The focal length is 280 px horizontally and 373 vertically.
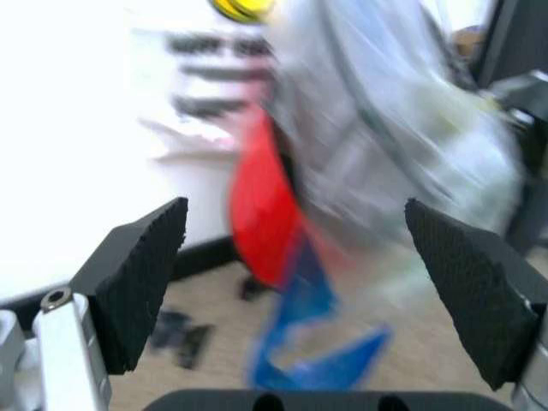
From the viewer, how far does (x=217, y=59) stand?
15.32 inches

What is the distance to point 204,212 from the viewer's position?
49.3cm

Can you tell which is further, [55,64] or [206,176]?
[206,176]

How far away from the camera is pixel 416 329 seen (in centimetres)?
49.4

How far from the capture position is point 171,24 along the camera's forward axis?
1.186ft

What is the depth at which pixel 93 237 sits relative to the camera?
0.410m

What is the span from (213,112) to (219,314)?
251 mm

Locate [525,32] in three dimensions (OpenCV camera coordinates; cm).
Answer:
(55.5, -28.6, 60.6)

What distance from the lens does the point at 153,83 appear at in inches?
14.82

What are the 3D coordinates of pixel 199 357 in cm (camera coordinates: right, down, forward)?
(-10.8, 17.0, 41.3)

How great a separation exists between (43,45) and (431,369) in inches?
24.59

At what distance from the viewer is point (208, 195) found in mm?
485

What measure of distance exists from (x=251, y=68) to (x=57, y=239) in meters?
0.329

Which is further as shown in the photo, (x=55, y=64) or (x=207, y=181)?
(x=207, y=181)

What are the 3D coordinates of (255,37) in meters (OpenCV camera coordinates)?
(-0.023, -0.178, 0.390)

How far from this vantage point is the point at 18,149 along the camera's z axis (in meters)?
0.332

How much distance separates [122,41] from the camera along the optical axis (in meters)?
0.352

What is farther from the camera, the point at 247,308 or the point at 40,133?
the point at 247,308

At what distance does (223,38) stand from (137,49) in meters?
0.112

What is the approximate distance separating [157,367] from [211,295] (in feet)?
0.430

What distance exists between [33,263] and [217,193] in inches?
10.55
